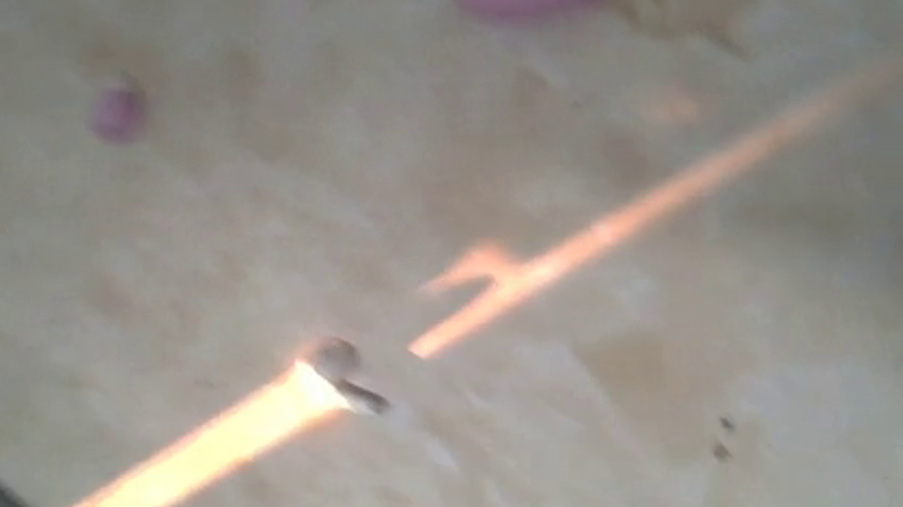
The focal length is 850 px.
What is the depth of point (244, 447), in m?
0.32
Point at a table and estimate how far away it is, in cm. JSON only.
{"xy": [751, 331], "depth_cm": 24.8}
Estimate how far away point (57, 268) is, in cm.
37.5
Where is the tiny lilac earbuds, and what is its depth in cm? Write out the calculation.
Location: (119, 111)
Opposite edges: (118, 85), (118, 143)
Size in the image = 143 - 85 = 58 px
Real size ≈ 2.4 cm
Depth = focal length · real size / size in the image = 850 · 2.4 / 58 = 35.2 cm
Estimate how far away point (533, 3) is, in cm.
26.8
